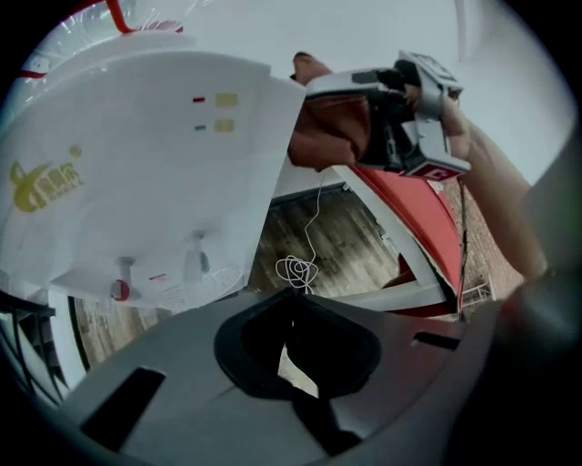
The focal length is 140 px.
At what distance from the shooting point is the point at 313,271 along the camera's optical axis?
2.959 ft

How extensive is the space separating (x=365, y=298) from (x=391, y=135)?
0.425 meters

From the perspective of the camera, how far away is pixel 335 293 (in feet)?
2.830

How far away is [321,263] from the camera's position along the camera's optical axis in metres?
0.950

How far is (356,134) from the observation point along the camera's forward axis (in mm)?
116

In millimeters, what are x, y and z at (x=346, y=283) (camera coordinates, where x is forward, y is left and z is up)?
(920, -410, -405)

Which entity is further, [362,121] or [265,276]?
[265,276]

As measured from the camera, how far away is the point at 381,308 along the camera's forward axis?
31.2 cm

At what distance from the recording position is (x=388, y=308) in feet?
0.966

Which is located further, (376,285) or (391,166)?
(376,285)

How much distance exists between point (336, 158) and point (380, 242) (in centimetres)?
140.9

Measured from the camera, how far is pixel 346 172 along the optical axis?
10.89 inches

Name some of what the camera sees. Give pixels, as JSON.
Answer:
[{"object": "white cord", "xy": [296, 270]}]

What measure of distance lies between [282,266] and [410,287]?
70.7 centimetres

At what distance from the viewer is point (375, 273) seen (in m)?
1.034

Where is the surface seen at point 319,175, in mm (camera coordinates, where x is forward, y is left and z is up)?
(1039, -238, 418)

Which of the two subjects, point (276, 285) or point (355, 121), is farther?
point (276, 285)

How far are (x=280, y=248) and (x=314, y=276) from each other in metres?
0.293
